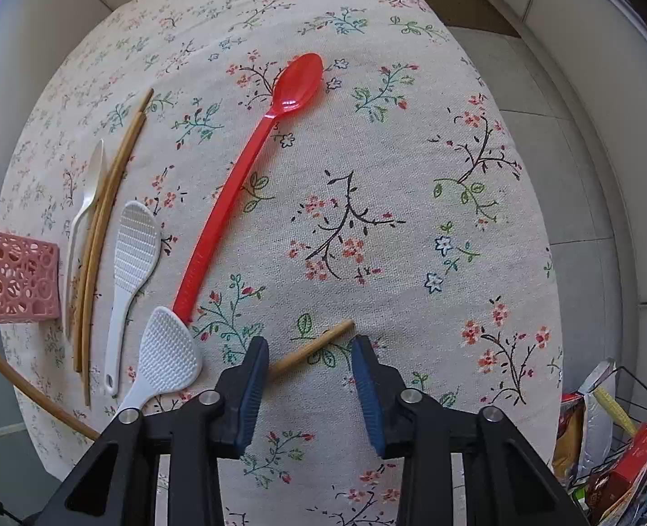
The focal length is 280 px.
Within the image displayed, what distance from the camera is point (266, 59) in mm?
151

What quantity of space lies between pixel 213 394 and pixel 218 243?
0.287 feet

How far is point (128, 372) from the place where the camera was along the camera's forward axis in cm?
14.3

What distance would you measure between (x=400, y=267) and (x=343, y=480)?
11.9 centimetres

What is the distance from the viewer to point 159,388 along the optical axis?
13.6 cm

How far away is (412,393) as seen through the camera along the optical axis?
0.077 metres

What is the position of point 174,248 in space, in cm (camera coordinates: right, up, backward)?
(-8.7, 0.9, -14.6)

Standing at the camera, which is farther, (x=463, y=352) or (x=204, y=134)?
(x=204, y=134)

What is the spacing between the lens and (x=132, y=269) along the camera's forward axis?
0.148m

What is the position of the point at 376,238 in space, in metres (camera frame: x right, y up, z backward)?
(0.025, 0.012, -0.129)

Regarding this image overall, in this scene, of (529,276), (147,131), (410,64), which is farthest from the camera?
(147,131)

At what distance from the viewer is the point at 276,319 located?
0.132 m

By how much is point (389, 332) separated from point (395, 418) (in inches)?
2.20

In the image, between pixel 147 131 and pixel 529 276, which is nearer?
pixel 529 276

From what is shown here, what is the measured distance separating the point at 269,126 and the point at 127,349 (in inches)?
6.51

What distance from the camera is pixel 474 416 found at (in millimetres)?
69

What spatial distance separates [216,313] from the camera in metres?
0.138
